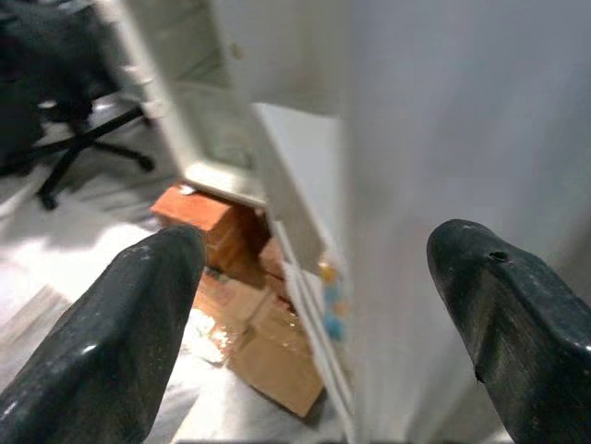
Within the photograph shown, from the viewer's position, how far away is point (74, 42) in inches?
40.34

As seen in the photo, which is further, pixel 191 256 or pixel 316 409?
pixel 316 409

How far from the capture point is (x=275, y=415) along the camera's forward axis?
0.791m

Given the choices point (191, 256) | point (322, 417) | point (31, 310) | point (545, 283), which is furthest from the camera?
point (31, 310)

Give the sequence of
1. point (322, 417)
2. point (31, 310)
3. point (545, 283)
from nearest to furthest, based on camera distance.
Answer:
point (545, 283) < point (322, 417) < point (31, 310)

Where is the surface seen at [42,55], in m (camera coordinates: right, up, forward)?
(-0.644, 0.420, 0.948)

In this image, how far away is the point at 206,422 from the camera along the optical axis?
800mm

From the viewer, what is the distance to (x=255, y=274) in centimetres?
100.2

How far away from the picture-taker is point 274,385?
2.647 feet

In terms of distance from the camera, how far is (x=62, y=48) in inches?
38.83

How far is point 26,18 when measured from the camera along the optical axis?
93.0 centimetres

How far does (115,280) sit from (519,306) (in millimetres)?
71

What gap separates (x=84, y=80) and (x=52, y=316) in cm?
65.2

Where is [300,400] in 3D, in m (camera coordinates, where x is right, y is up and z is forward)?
(0.006, -0.371, 0.782)

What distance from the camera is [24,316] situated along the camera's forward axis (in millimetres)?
1029

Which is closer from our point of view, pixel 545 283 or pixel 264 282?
pixel 545 283

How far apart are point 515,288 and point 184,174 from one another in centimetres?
93.5

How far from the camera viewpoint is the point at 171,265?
0.078 metres

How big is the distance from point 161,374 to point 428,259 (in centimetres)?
7.3

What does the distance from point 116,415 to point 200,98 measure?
2.759ft

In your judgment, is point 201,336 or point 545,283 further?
point 201,336

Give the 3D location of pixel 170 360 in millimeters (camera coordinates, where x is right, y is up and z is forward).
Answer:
(-27, -29, 79)

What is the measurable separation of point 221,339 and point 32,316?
55.3cm
